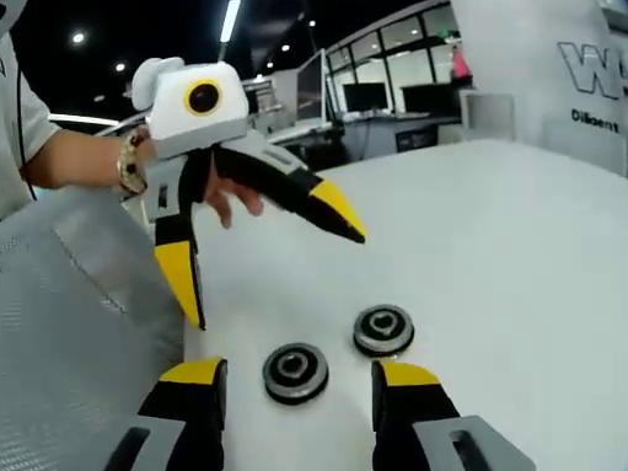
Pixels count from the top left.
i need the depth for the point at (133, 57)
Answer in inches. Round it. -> 98 in from the camera.
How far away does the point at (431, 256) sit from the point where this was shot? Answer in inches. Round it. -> Its depth is about 10 in.
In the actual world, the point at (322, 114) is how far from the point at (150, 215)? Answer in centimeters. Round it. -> Roughly 68 cm in a straight line.
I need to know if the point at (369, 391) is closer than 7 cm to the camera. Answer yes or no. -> No.
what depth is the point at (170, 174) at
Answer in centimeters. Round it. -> Maybe 16 cm.
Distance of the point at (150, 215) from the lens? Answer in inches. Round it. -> It's 6 in away.
